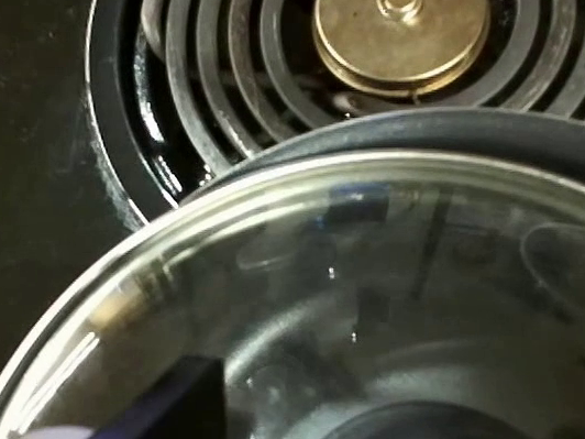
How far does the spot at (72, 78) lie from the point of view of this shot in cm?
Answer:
31.7
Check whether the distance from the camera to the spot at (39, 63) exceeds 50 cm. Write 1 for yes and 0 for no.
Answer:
0
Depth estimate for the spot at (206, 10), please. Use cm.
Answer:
30.6
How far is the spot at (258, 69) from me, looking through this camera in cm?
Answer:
30.0
